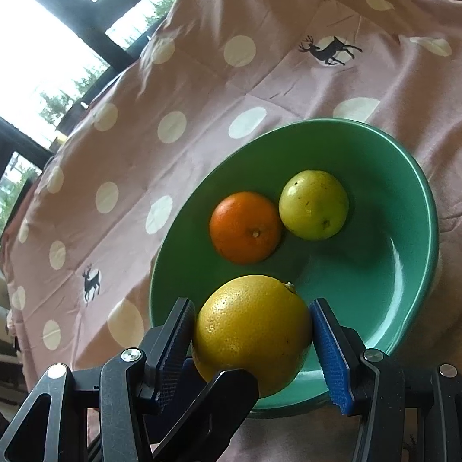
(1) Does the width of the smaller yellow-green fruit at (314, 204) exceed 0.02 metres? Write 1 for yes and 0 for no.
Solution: 1
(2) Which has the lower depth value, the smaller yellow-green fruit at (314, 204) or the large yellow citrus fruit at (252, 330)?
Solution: The large yellow citrus fruit
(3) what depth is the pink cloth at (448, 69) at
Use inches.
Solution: About 8.6 inches
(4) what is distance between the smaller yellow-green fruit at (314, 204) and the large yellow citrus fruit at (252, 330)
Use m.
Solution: About 0.113 metres
